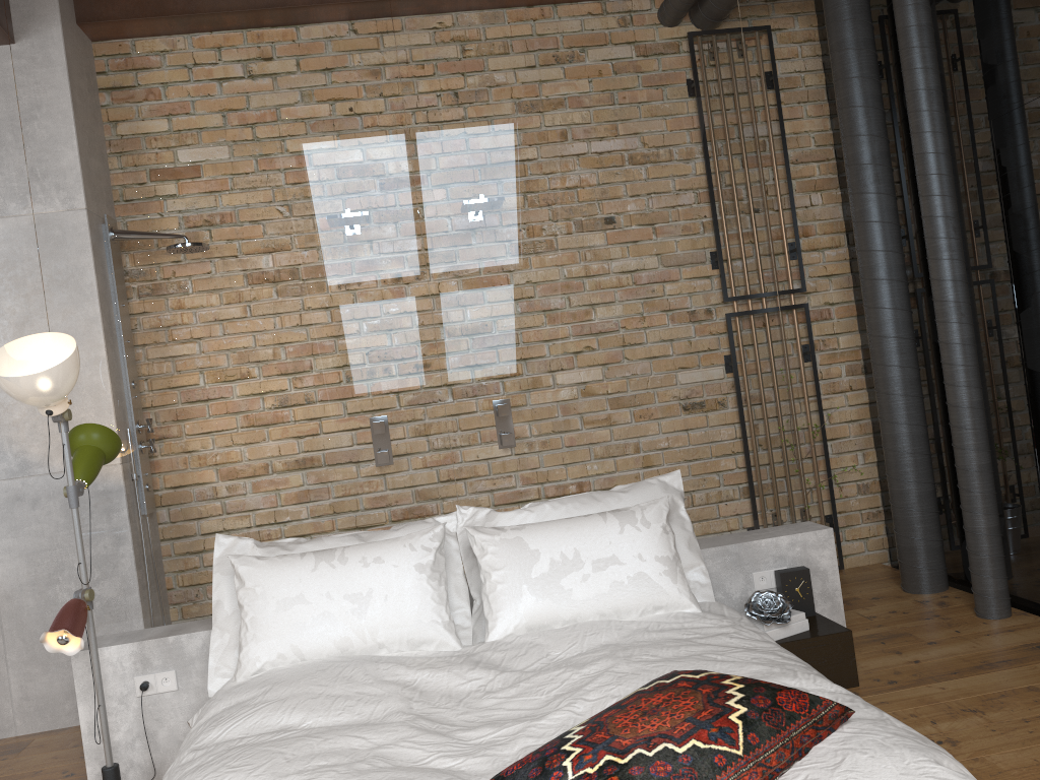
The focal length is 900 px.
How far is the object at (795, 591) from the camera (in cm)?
340.3
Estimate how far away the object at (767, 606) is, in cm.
319.1
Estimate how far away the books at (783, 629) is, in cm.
325.5
